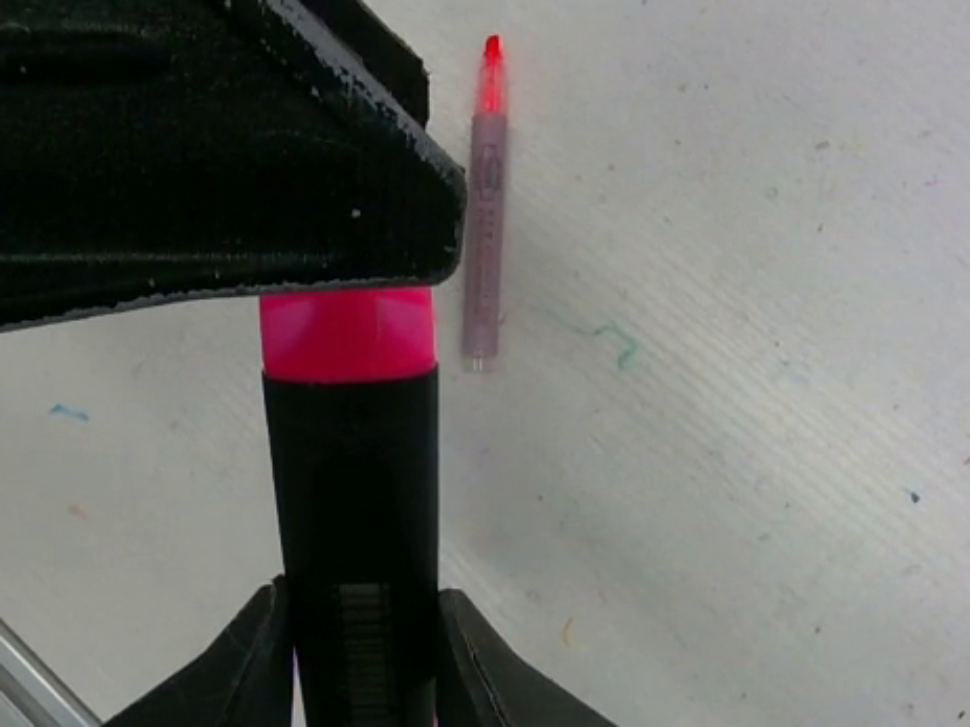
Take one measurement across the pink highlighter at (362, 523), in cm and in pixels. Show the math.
Real span ≈ 2.5 cm
Endpoints: (279, 527), (436, 520)
Apparent span = √((436 - 279)² + (527 - 520)²) = 157 px
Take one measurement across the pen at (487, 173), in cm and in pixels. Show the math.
Real span ≈ 10.4 cm
Endpoints: (479, 370), (493, 37)
Apparent span = √((493 - 479)² + (370 - 37)²) = 333 px
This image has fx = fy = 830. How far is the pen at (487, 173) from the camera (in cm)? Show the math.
Depth = focal length · real span / apparent span = 830 · 10.4 / 333 = 25.9 cm
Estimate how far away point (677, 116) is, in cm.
25.0
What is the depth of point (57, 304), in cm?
8.1
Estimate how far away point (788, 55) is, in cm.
24.2
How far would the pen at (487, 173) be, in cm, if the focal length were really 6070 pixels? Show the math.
Depth = focal length · real span / apparent span = 6070 · 10.4 / 333 = 189.6 cm
